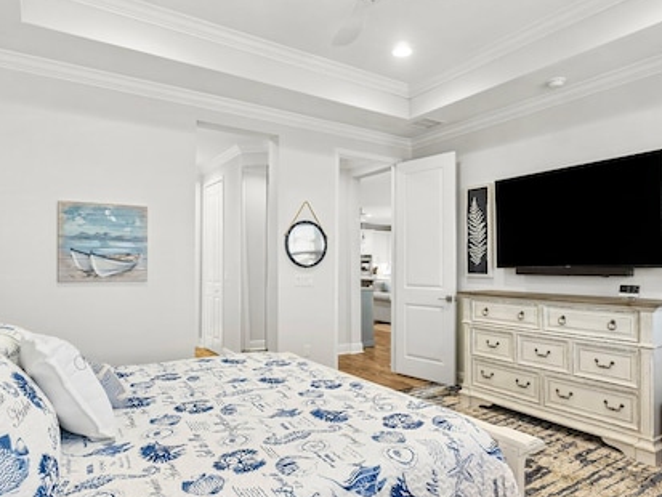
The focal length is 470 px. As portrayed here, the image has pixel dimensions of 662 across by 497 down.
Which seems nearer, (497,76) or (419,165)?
(497,76)

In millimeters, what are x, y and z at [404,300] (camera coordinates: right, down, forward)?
(791, 557, 4941)

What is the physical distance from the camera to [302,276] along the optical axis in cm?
458

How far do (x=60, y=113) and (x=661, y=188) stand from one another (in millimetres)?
4198

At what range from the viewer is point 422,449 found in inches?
58.6

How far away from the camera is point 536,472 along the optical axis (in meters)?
2.62

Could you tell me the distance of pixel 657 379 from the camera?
2.74 metres

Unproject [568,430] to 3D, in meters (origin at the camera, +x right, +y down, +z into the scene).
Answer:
(1.71, 1.31, 3.24)

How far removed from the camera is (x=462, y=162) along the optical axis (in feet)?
15.4

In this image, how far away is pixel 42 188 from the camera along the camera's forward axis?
3476 mm

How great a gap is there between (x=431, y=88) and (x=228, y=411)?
344 centimetres

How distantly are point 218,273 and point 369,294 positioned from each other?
85.9 inches

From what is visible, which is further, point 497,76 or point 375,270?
point 375,270

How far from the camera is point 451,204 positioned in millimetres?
4535

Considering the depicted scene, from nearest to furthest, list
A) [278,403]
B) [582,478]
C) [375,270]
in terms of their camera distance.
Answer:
1. [278,403]
2. [582,478]
3. [375,270]

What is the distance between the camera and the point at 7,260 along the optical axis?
132 inches

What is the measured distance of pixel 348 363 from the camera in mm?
5809

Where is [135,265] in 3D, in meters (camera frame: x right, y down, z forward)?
(-1.48, 0.14, 3.74)

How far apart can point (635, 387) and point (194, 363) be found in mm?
2694

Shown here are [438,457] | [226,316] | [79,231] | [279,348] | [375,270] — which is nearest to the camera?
[438,457]

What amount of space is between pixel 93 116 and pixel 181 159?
66 cm

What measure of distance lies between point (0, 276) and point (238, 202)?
3156 mm

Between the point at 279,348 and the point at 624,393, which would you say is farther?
the point at 279,348
